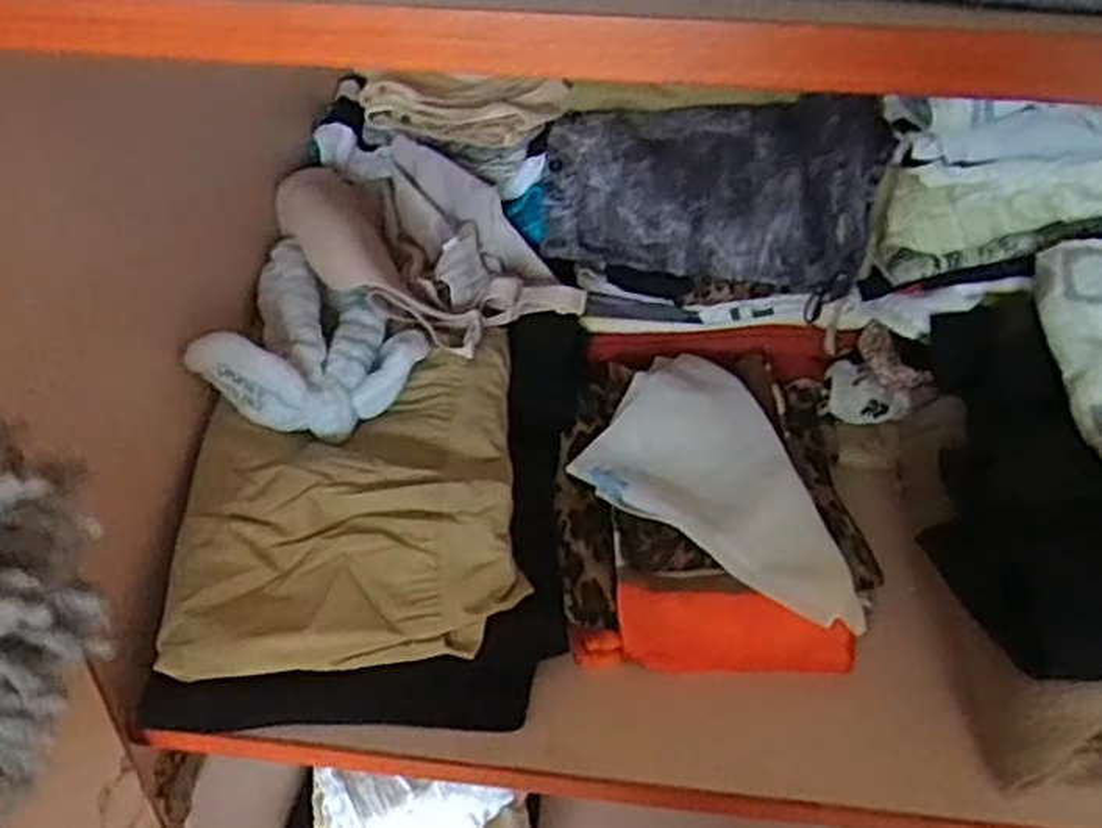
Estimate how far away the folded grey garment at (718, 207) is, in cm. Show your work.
Endpoints: (547, 158), (876, 194)
Actual size ≈ 29.0 cm
Size in pixels = √((876 - 547)² + (194 - 158)²) = 331 px
Focal length ≈ 920 px
Depth = focal length × actual size / size in pixels = 920 × 29.0 / 331 = 80.6 cm
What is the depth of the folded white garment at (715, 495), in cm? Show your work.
Endpoints: (577, 457), (866, 630)
Actual size ≈ 25.7 cm
Size in pixels = √((866 - 577)² + (630 - 457)²) = 337 px
Depth = focal length × actual size / size in pixels = 920 × 25.7 / 337 = 70.2 cm
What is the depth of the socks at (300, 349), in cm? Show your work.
Endpoints: (259, 272), (408, 381)
Actual size ≈ 13.4 cm
Size in pixels = √((408 - 259)² + (381 - 272)²) = 185 px
Depth = focal length × actual size / size in pixels = 920 × 13.4 / 185 = 66.6 cm
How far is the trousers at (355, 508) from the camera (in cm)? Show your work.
Endpoints: (166, 589), (533, 589)
Actual size ≈ 25.2 cm
Size in pixels = 533 - 166 = 367 px
Depth = focal length × actual size / size in pixels = 920 × 25.2 / 367 = 63.2 cm
